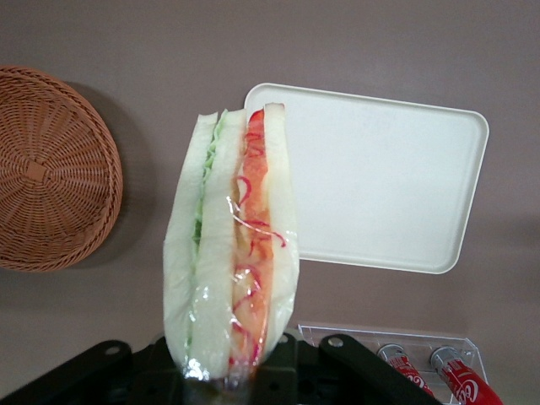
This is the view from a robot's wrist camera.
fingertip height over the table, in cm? 37.3
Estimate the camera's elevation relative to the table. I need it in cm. 52.3
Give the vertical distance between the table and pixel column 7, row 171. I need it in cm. 1.6
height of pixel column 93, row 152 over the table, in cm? 1.5
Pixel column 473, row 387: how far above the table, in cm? 9.1
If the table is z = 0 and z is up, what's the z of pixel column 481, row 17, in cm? 0.0
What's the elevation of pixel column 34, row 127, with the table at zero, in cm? 1.9
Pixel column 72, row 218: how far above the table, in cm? 1.6
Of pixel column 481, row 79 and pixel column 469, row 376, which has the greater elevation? pixel column 469, row 376
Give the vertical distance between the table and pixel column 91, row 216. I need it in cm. 1.6
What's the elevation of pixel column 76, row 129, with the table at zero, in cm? 1.6
